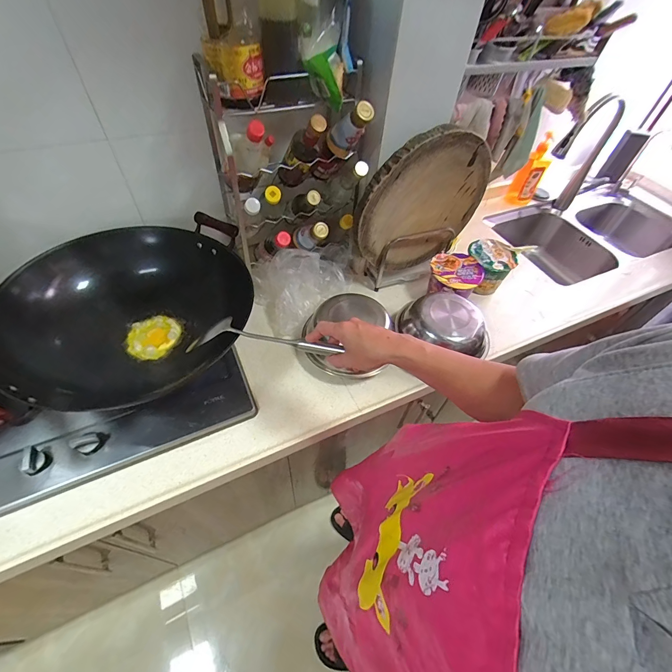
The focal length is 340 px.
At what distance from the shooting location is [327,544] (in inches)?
51.09

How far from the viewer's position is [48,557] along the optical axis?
0.592 m

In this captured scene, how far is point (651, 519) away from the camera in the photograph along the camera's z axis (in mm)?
167

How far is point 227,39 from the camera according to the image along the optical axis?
587mm

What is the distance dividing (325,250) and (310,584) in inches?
45.15

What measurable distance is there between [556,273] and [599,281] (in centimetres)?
42.6

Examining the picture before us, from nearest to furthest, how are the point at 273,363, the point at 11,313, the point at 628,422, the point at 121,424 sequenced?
the point at 628,422 < the point at 11,313 < the point at 121,424 < the point at 273,363

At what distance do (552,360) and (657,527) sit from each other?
24.0 centimetres

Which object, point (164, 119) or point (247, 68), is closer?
point (247, 68)

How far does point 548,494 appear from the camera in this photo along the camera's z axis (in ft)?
0.725

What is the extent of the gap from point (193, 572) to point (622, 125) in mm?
2481

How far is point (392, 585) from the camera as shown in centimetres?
32.5

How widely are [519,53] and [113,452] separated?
138.7 centimetres

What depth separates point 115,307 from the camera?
31.53 inches

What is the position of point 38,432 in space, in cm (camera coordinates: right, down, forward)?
(-59.5, 19.2, 68.9)

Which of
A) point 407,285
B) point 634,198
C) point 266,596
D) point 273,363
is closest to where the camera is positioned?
point 273,363

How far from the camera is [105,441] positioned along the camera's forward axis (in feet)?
2.238

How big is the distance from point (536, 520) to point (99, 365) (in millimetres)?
709

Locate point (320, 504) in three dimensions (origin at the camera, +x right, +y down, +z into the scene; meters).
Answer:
(-0.062, 0.666, 1.362)

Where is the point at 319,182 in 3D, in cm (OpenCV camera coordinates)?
(-4.3, -40.3, 90.8)

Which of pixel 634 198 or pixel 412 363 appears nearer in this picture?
pixel 412 363

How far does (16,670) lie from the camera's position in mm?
1075

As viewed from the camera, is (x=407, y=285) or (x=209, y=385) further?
(x=407, y=285)
